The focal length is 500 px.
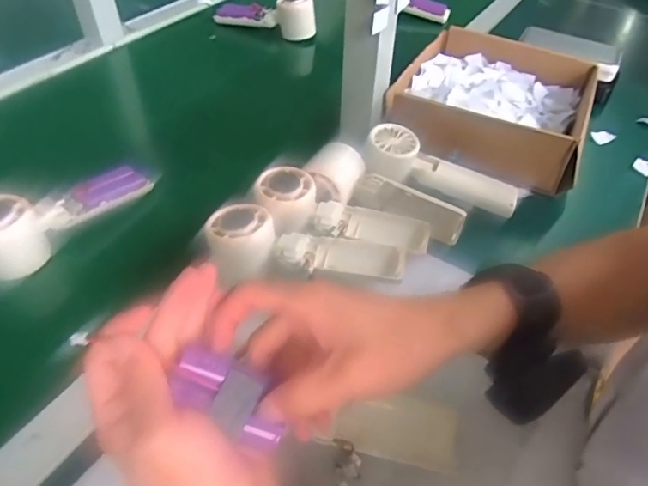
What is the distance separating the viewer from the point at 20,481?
1.086 feet

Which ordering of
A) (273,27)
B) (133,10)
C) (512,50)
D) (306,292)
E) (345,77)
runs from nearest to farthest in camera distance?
(306,292)
(345,77)
(512,50)
(273,27)
(133,10)

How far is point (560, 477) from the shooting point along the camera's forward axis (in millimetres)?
327

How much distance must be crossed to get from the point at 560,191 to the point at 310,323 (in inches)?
14.95

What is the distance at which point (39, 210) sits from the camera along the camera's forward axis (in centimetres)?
45.8

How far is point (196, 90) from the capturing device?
2.673 ft

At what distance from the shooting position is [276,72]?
81.3 centimetres

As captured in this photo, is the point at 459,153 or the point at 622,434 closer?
the point at 622,434

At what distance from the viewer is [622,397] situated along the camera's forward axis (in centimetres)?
31.2

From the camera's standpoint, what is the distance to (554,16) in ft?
3.209

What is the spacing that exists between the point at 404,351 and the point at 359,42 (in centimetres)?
33.3

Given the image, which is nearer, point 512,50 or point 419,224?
point 419,224

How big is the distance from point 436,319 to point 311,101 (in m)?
0.632

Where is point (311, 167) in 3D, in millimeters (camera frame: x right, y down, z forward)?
(-13, -78, 518)

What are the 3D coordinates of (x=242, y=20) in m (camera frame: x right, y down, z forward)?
(-0.124, -0.340, 0.774)

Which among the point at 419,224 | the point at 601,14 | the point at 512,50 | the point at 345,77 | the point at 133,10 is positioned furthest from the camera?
the point at 601,14

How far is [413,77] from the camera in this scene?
1.967 ft

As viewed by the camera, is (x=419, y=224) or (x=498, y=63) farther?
(x=498, y=63)

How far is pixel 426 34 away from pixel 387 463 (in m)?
0.782

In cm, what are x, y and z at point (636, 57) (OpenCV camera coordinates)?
(62.9, -37.4, 97.8)

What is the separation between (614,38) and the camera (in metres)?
1.000

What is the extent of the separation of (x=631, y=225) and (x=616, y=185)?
0.047 metres

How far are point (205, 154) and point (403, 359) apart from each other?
0.691 metres
